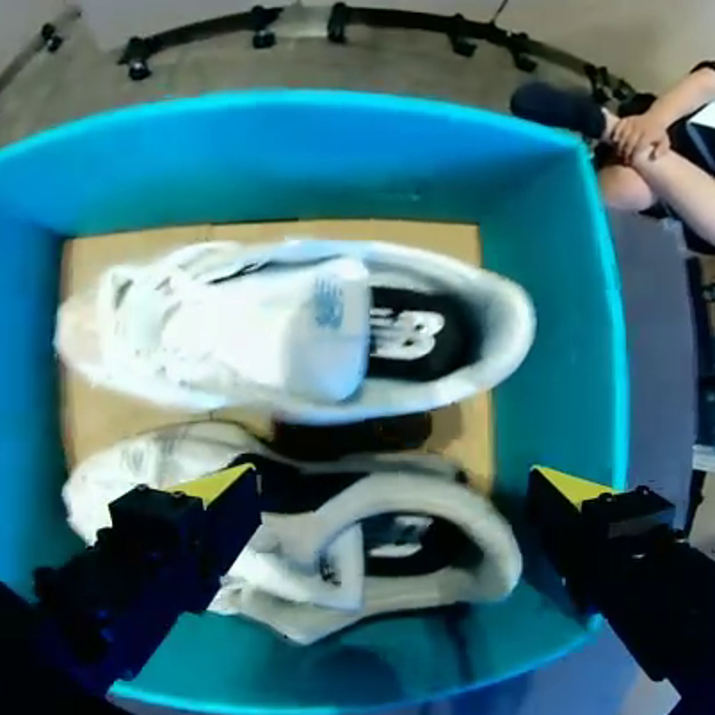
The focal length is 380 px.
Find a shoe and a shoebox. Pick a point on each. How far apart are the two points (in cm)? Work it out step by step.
Shoe: pixel (301, 329), depth ≈ 16.0 cm
Shoebox: pixel (98, 418), depth ≈ 21.5 cm
Difference in the image plane ≈ 19.6 cm
Depth difference = 21.5 − 16.0 = 5.5 cm
Straight-line distance = √(difference in the image plane² + depth difference²) = √(19.6² + 5.5²) = 20.4 cm
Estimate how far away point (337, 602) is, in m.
0.15
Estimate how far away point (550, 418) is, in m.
0.21
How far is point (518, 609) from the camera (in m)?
0.19
